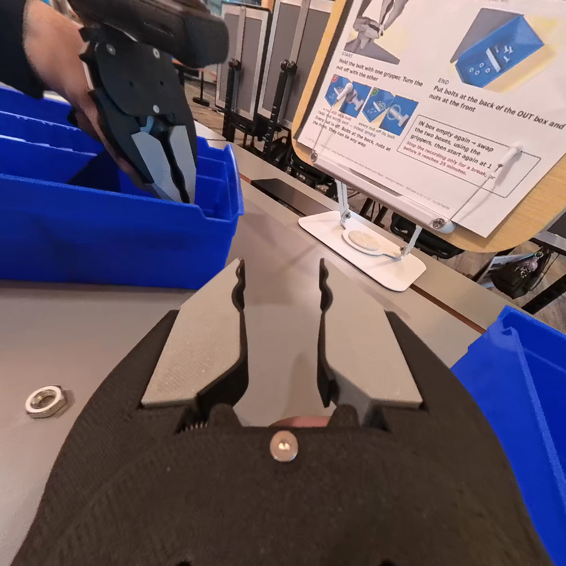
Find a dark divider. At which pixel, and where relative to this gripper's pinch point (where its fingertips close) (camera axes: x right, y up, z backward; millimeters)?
(92,174), offset (-194, 96, -89)

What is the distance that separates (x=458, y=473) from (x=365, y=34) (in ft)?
1.38

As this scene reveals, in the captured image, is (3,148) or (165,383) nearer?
(165,383)

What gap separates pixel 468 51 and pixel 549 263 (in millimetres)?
2150

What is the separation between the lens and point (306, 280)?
0.32 metres

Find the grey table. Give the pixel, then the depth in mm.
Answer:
(275, 233), 398 mm

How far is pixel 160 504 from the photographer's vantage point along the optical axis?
0.04 meters

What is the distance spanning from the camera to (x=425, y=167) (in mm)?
276

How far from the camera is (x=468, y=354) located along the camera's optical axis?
22.1 cm

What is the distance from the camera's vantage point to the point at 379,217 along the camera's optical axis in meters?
2.46

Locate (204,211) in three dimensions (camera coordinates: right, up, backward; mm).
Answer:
(-125, 114, -379)

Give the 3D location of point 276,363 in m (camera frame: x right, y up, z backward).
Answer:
(-0.006, -0.074, -0.219)

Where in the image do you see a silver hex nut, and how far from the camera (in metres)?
(46, 401), 0.153 metres

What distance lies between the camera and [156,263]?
0.22 meters

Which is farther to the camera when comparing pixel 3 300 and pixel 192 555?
pixel 3 300

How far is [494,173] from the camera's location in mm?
234

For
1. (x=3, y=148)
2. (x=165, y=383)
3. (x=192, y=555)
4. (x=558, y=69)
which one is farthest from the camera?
(x=3, y=148)

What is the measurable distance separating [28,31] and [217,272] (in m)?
0.23

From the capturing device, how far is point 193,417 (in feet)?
0.21

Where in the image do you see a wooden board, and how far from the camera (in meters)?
[517,231], 0.245 meters

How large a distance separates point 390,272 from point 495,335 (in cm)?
21.2
